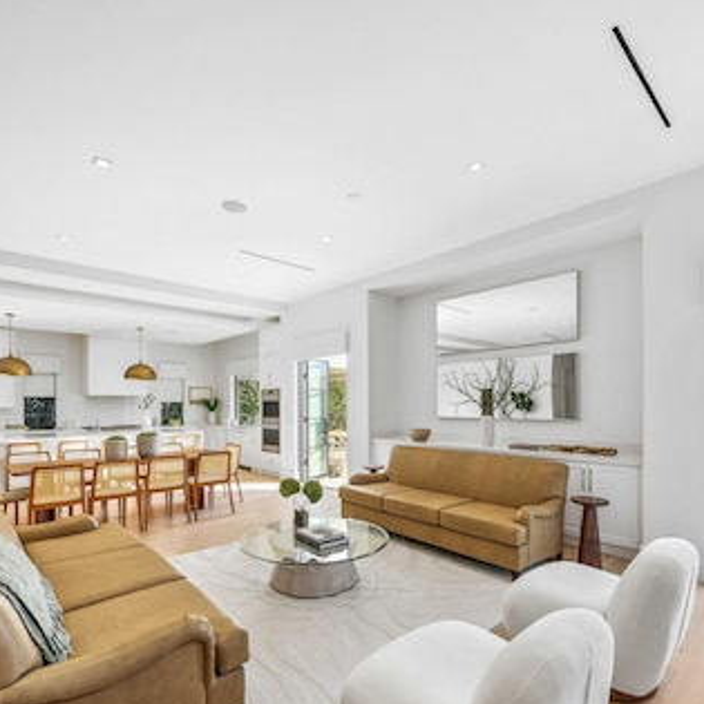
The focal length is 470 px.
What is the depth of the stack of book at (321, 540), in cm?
315.6
